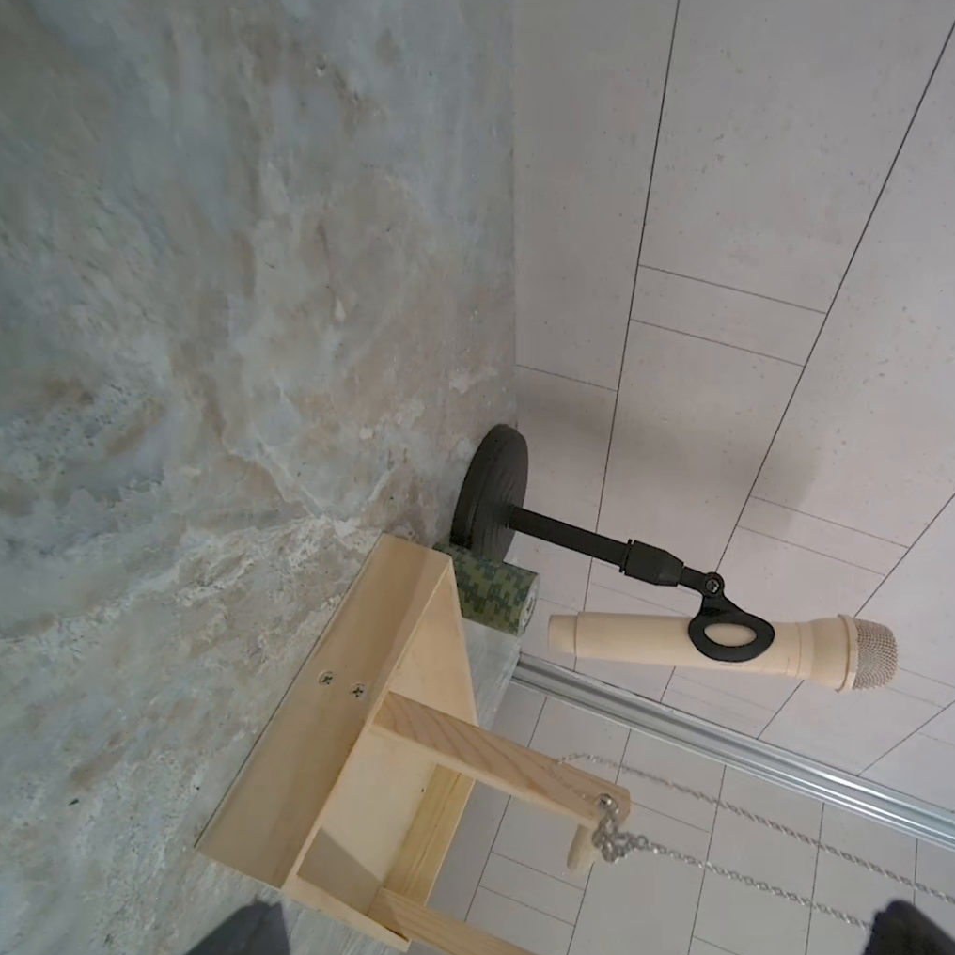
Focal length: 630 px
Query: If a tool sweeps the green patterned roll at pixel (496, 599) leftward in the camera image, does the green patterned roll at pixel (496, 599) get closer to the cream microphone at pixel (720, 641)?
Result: no
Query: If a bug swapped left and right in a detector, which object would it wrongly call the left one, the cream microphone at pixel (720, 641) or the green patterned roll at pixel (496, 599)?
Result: the cream microphone
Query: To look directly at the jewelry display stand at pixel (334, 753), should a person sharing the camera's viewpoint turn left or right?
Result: left
